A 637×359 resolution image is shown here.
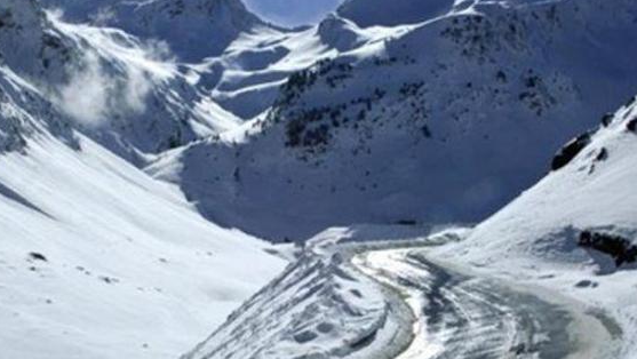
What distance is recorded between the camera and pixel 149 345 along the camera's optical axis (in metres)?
37.0

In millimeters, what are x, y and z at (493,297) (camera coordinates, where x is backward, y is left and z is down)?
(-38543, -7736, 5242)

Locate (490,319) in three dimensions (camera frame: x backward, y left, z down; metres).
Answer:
(-31.76, -6.25, 5.11)

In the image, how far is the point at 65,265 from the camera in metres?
53.7

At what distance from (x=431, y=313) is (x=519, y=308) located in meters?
3.41

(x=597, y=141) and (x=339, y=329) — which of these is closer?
(x=339, y=329)

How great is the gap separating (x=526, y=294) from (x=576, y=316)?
24.5 ft

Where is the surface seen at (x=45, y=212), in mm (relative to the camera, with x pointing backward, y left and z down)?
(-72546, 23499, 2811)

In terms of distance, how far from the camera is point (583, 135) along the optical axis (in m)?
77.3

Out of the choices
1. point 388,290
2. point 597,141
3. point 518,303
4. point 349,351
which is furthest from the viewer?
point 597,141

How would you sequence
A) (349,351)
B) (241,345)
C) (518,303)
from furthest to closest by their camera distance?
(518,303), (241,345), (349,351)

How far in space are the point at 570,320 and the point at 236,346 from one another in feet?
38.4

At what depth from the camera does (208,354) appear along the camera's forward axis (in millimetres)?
31552

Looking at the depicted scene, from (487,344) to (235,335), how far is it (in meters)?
11.4

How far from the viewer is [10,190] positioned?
7469 cm

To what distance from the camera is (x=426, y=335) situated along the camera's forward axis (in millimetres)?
28620

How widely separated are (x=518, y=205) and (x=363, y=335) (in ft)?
141

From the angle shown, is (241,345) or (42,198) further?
(42,198)

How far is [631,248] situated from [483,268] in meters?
10.5

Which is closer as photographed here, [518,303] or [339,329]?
[339,329]

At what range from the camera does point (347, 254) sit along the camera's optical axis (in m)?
68.1

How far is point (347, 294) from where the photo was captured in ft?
108

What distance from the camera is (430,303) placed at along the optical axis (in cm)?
3823
